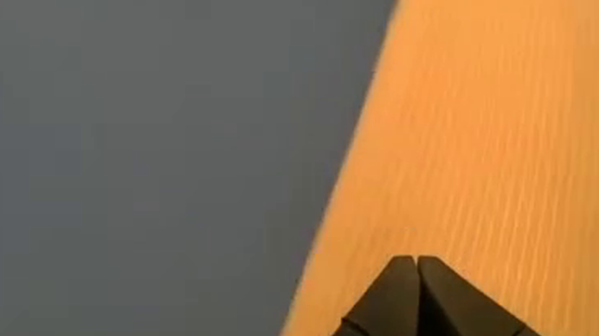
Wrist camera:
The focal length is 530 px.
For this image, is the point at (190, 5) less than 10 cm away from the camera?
no
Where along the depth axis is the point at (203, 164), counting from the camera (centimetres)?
19.5 cm
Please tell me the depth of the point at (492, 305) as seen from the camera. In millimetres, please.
77 mm
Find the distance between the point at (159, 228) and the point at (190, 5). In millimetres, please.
117 mm
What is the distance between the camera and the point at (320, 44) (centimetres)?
21.9 cm
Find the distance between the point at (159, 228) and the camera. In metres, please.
0.184 m
